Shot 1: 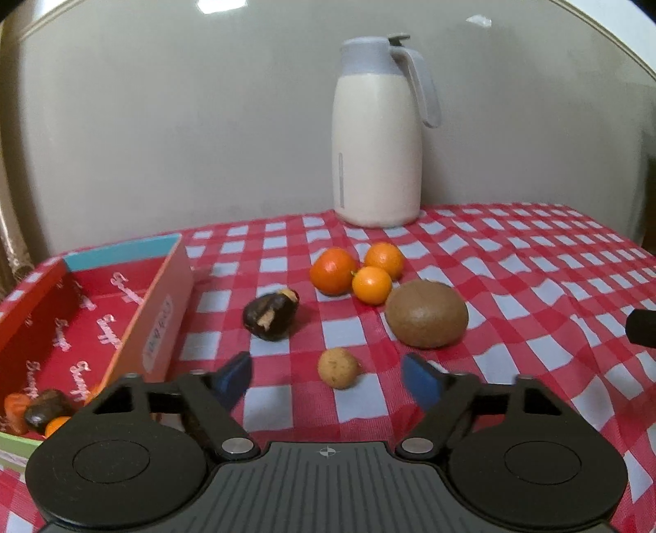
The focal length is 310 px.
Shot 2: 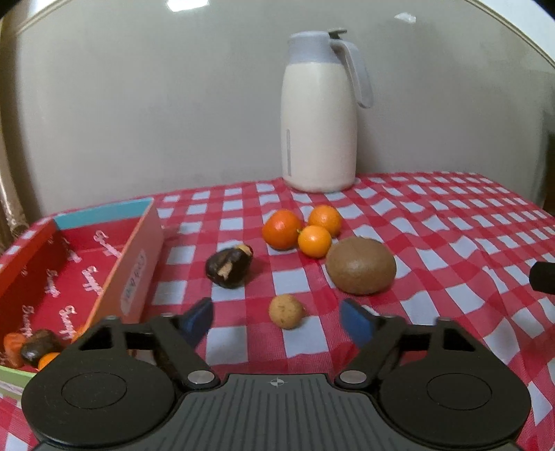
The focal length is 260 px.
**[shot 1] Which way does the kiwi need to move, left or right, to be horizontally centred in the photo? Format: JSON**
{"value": "left"}

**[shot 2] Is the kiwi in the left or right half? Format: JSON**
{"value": "right"}

